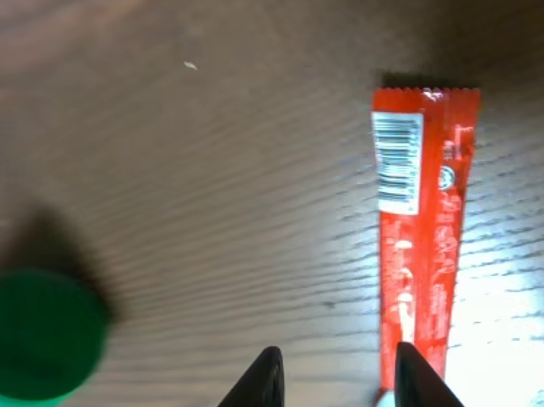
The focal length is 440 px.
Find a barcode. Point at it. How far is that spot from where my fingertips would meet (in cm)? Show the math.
Where the fingertips would meet: at (330, 383), depth: about 9.5 cm
Barcode: at (397, 127), depth: about 14.1 cm
Ahead = object depth - fingertip depth = 14.1 - 9.5 = 4.6 cm
Right of the fingertips: about 2.1 cm
Down from the fingertips: about -6.5 cm
Distance = sqrt(ahead^2 + right^2 + down^2) = sqrt(4.6^2 + 2.1^2 + (-6.5)^2) = 8.2 cm
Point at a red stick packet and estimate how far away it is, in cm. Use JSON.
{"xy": [424, 118], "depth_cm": 13.9}
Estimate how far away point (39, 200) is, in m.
0.22
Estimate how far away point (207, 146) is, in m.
0.18
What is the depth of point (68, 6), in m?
0.17
